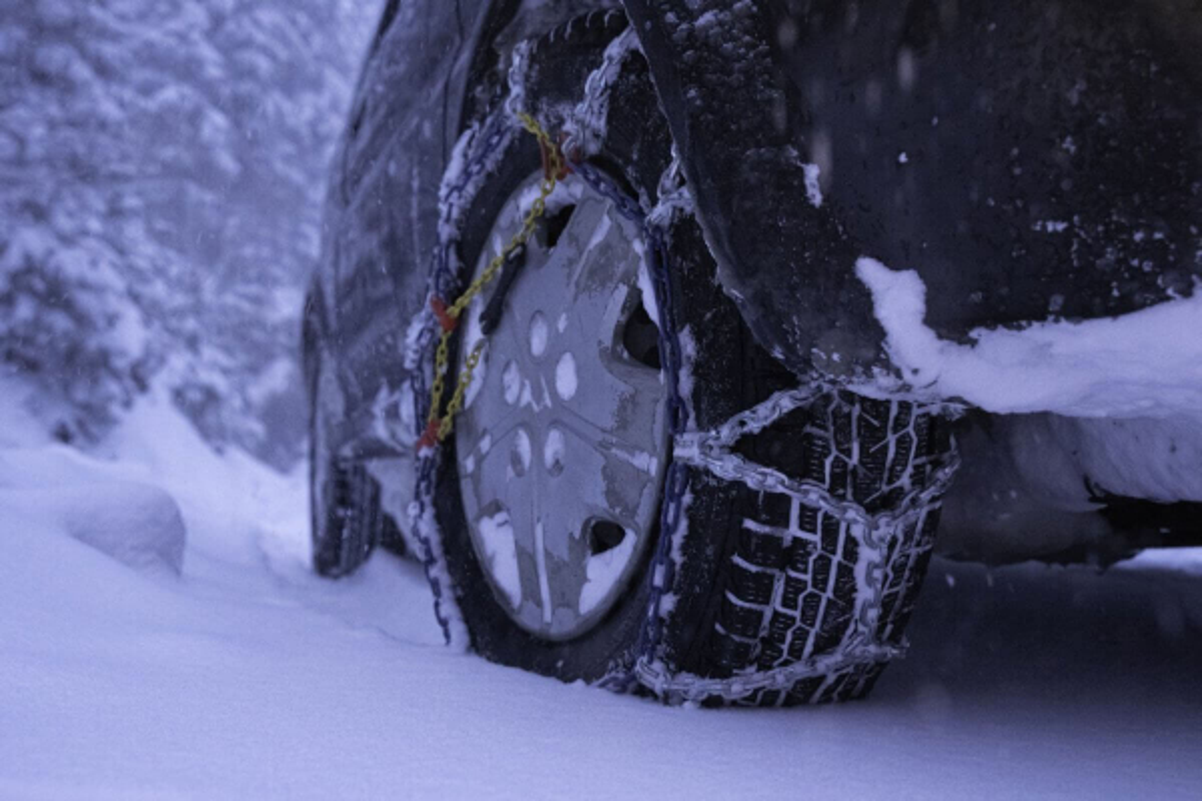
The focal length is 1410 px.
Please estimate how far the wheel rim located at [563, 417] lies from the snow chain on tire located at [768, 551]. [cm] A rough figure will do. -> 28
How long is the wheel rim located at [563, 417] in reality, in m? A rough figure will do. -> 0.42
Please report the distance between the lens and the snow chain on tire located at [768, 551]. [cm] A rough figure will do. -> 108
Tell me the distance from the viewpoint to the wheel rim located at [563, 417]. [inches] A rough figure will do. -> 51
